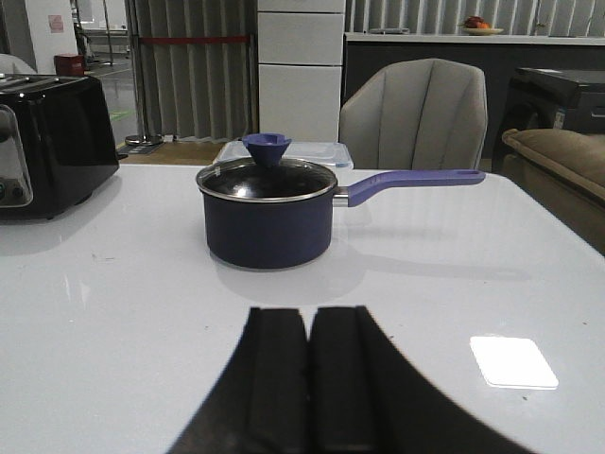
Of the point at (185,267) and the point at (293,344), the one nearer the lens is the point at (293,344).
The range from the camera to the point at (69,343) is 16.9 inches.
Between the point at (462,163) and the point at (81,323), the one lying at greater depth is the point at (462,163).
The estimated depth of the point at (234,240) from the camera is 20.9 inches.
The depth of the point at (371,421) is 3.1 inches.
